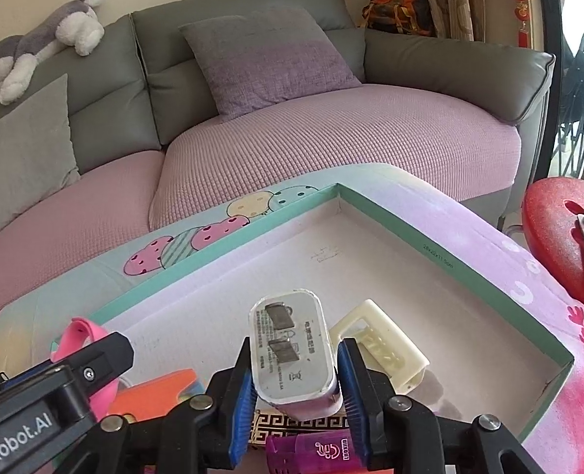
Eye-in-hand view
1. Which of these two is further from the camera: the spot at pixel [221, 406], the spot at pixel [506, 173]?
The spot at pixel [506, 173] is more distant.
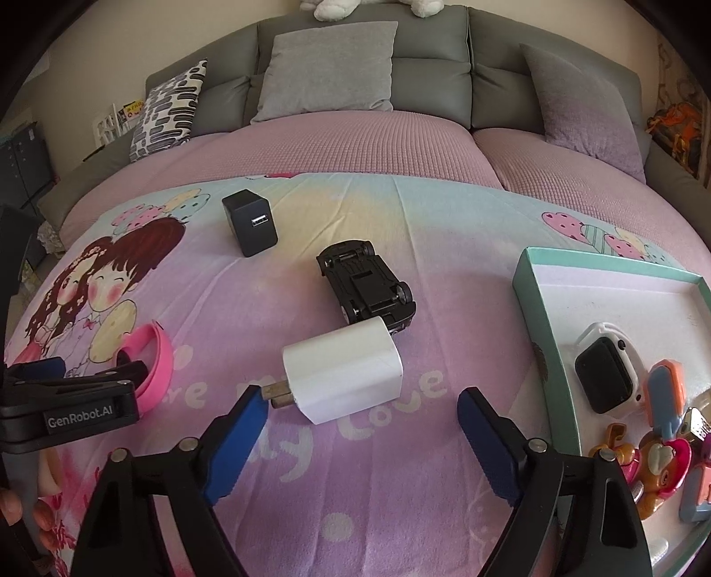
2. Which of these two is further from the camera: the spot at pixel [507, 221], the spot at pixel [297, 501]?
The spot at pixel [507, 221] is more distant.
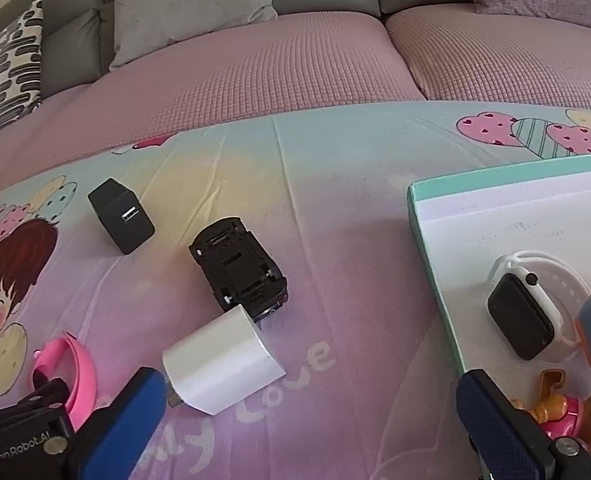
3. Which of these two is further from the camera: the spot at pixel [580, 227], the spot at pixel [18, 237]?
The spot at pixel [18, 237] is more distant.
